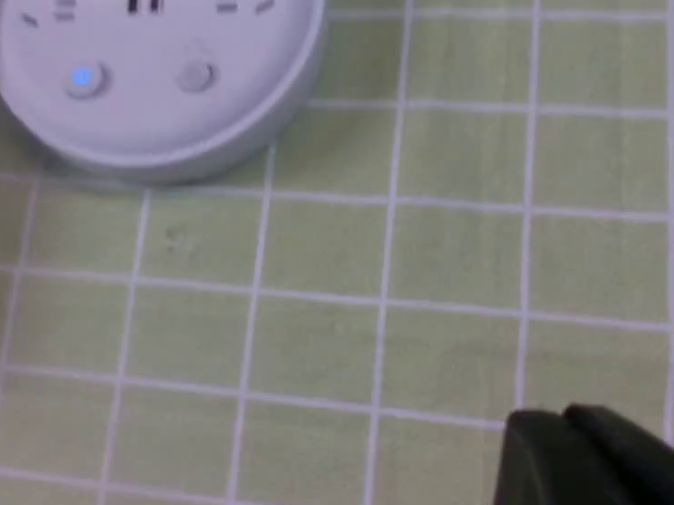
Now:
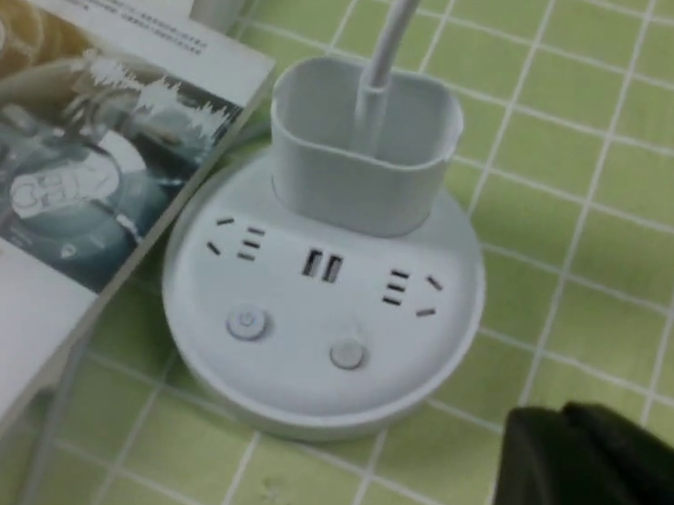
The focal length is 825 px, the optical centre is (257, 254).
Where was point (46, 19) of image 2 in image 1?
out of view
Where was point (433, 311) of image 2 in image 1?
[272, 1]
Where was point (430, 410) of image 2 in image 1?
[308, 111]
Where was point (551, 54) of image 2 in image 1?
out of view
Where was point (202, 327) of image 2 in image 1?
[43, 102]
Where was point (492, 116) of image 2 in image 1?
out of view
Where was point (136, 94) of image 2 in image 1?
out of view
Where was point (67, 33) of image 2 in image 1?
out of view
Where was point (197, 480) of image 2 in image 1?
[100, 256]
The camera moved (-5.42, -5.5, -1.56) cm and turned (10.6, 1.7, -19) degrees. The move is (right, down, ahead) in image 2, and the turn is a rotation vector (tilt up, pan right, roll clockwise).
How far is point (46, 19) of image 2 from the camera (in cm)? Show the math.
Match in image 1: out of view, so can't triangulate
Estimated depth ~ 39.8 cm
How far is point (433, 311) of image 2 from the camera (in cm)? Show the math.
Match in image 1: (272, 1)
Lens distortion: small
Corrected for the turn = (272, 1) rotated by (-10.6, -1.7, 19) degrees = (302, 172)
Disparity in y = 172 - 311 = -139 px
Pixels from centre = 172 - 254 = -82 px
Depth = (focal length * move down - pixels from centre * move ahead) / disparity = (825 * (-5.5) - (-82) * (-1.56)) / (-139) = (-4537.5 - 127.92) / (-139) = -4665.42 / (-139) = 33.6 cm
